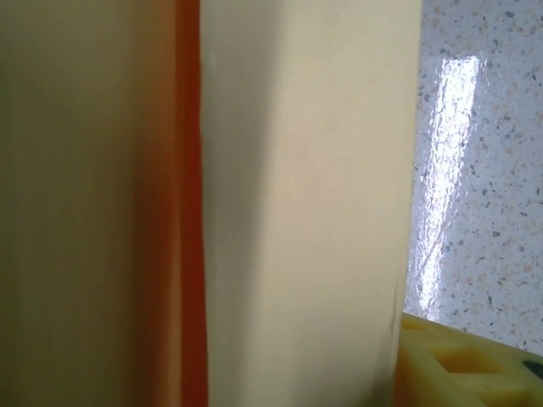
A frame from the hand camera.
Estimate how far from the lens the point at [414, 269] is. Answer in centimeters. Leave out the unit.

16.3

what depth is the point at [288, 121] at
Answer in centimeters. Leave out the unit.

5.2

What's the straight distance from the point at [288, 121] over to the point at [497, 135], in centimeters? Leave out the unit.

14.9

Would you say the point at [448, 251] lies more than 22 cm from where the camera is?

no

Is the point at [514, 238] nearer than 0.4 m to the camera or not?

yes

